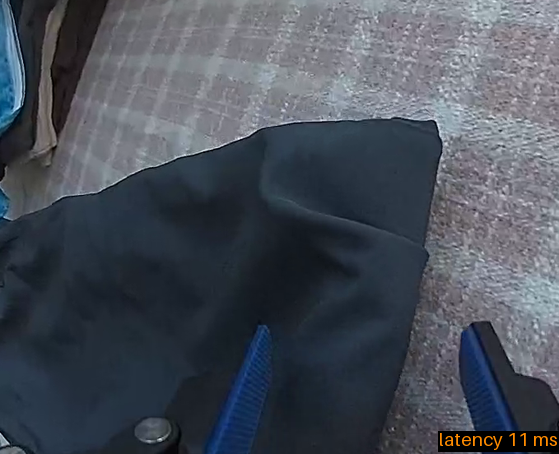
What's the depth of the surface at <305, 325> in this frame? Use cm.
approx. 15.6 cm
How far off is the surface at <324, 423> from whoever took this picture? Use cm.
approx. 14.5 cm
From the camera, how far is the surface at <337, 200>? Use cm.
approx. 15.2 cm
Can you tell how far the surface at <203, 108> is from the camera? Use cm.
approx. 26.2 cm
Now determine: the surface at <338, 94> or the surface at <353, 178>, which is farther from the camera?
the surface at <338, 94>
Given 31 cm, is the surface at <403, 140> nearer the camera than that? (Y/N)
Y
